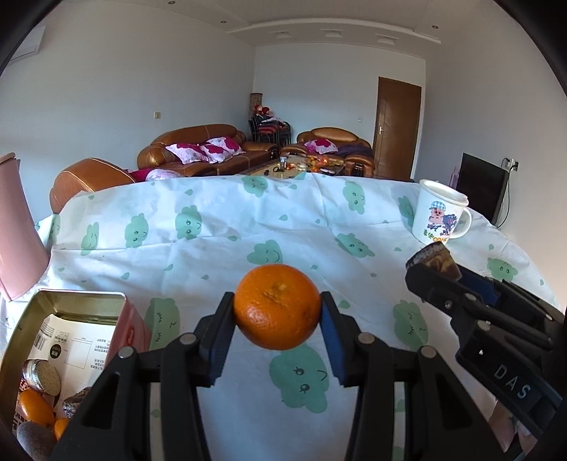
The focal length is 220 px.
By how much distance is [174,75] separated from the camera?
81.68 inches

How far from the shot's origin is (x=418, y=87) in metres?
2.687

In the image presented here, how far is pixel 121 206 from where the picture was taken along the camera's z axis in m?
0.298

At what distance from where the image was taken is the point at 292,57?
3.200m

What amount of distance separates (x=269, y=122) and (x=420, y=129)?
3009 millimetres

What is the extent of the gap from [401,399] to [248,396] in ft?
0.383

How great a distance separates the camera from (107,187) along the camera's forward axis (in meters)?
0.851

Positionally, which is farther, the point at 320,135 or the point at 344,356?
the point at 320,135

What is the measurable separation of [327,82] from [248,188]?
4.344m

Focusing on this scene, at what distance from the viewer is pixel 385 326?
0.176m

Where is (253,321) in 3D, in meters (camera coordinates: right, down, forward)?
(-0.011, 0.036, 0.095)

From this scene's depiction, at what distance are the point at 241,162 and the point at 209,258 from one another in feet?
8.454

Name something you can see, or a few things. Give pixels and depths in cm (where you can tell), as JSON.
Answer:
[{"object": "round cake", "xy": [41, 377]}, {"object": "worktop", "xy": [248, 220], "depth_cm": 33.3}, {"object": "open tin", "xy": [117, 305], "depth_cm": 14.7}]

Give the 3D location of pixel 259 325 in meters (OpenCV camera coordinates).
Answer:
(-0.008, 0.038, 0.094)

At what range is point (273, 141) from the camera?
3737mm

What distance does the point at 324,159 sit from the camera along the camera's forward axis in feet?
6.766

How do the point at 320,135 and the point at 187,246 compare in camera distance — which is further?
the point at 320,135

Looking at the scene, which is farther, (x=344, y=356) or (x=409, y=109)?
(x=409, y=109)
